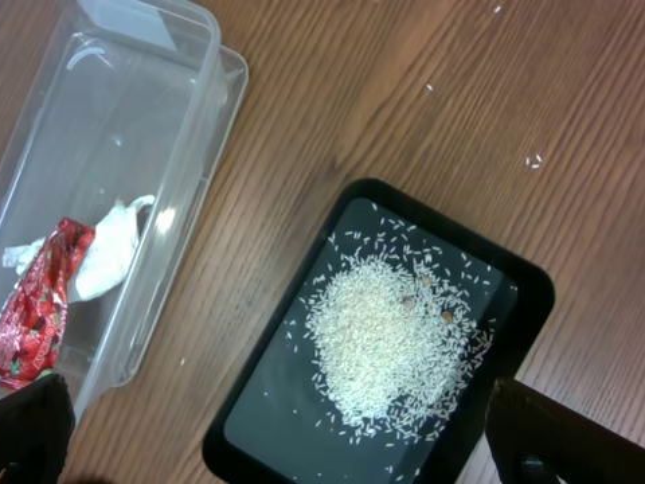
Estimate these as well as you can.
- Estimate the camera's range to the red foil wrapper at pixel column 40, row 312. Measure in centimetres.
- 31.5 centimetres
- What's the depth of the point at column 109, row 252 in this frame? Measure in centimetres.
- 34.6 centimetres
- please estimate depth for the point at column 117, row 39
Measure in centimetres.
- 37.2 centimetres
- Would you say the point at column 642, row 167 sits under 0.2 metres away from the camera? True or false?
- False
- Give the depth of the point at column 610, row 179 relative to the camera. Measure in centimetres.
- 40.0 centimetres
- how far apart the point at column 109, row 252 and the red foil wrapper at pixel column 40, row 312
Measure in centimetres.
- 6.9 centimetres
